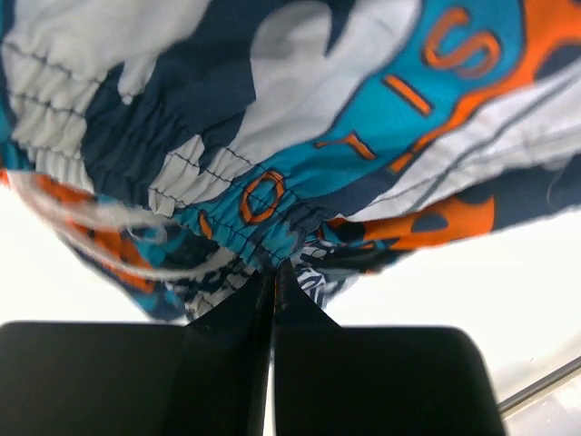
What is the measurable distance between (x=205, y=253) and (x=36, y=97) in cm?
6.7

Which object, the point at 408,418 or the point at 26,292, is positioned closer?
the point at 408,418

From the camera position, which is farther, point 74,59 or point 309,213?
point 309,213

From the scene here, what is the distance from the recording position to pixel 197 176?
10.8cm

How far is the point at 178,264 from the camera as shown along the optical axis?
125 mm

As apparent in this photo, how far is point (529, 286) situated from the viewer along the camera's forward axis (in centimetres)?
23.9

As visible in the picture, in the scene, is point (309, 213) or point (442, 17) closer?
point (442, 17)

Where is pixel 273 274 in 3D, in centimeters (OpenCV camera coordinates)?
(-0.6, 1.8, 11.9)

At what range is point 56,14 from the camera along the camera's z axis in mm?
80

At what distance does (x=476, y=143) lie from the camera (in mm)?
125

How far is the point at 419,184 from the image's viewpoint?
0.128 meters

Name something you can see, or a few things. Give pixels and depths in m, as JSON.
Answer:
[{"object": "gathered elastic waistband", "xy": [259, 213], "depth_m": 0.122}]

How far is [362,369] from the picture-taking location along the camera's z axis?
0.098 feet

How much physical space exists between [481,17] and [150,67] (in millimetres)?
94

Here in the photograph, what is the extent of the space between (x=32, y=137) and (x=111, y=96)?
0.022 metres

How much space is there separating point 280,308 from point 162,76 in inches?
2.68

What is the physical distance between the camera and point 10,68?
0.267 feet

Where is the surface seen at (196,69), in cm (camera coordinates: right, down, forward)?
(-2.5, -4.1, 9.4)
